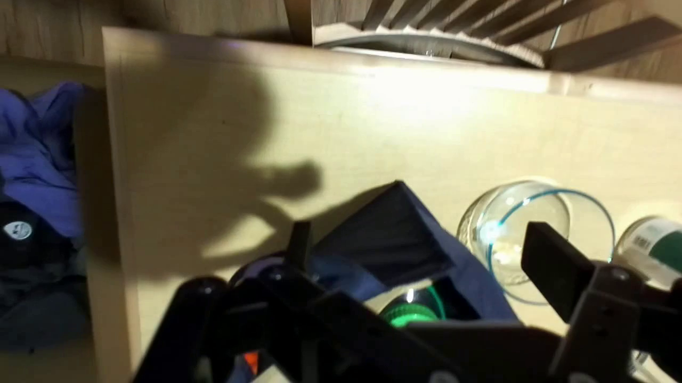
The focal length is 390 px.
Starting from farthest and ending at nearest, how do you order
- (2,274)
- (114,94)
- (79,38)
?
(79,38)
(2,274)
(114,94)

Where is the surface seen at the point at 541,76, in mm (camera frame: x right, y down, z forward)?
(244, -145, 486)

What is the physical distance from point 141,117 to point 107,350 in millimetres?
398

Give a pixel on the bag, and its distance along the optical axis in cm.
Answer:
(389, 240), 35.6 cm

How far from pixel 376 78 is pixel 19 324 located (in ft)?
2.517

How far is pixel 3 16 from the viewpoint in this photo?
1.112 m

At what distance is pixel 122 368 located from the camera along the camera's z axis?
24.33 inches

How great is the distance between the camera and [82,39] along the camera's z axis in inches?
45.53

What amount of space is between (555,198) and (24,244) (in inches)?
33.24

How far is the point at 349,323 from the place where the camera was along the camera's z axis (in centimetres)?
8.7

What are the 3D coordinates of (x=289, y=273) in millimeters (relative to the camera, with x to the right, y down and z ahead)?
(-16, 24, 115)

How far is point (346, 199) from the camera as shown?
51.0 cm

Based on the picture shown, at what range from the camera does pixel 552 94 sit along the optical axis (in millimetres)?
493

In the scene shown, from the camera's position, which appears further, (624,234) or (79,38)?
(79,38)

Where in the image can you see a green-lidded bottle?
[408,314]

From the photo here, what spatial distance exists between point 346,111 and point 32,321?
700 mm

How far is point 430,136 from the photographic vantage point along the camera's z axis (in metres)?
0.497

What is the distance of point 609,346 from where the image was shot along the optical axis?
8.0cm

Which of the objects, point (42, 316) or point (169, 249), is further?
point (42, 316)
